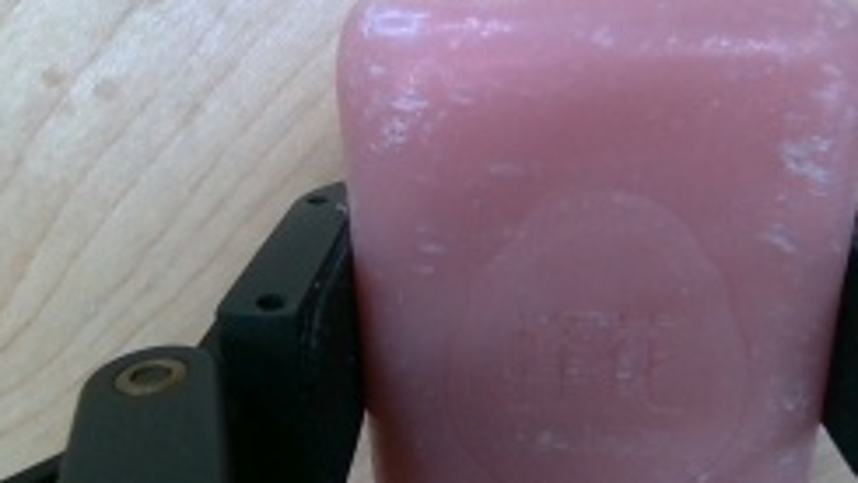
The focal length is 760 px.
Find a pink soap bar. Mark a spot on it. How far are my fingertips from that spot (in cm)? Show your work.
Where the fingertips would meet: pixel (572, 241), depth ≈ 11.2 cm
Pink soap bar: pixel (604, 131), depth ≈ 7.0 cm
Ahead = object depth − fingertip depth = 7.0 − 11.2 = -4.2 cm
Right of the fingertips ≈ -0.1 cm
Down from the fingertips ≈ -1.1 cm
Distance = √(ahead² + right² + down²) = √((-4.2)² + (-0.1)² + (-1.1)²) = 4.3 cm
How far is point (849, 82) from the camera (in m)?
0.068
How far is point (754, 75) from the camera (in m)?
0.068
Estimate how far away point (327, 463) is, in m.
0.074
